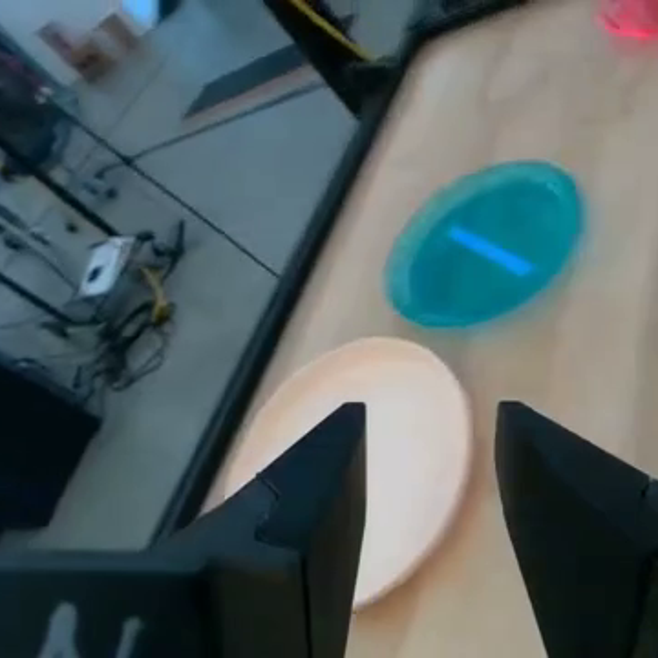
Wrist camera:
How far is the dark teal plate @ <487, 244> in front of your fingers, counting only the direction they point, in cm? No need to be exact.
34
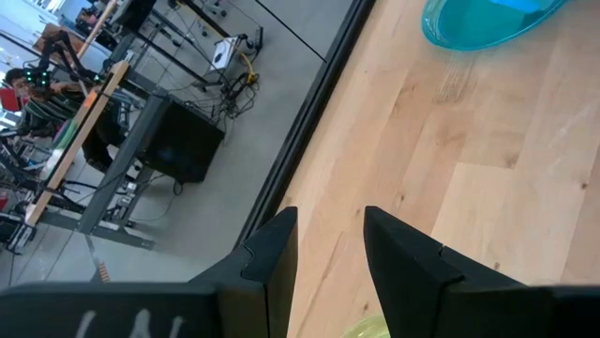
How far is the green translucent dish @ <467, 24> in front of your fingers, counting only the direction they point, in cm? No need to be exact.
29
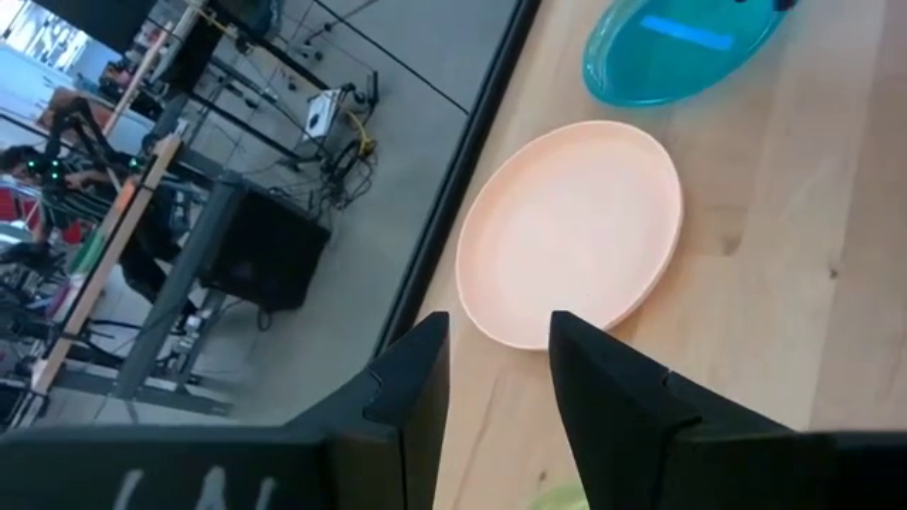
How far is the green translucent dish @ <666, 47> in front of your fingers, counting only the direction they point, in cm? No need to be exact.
30
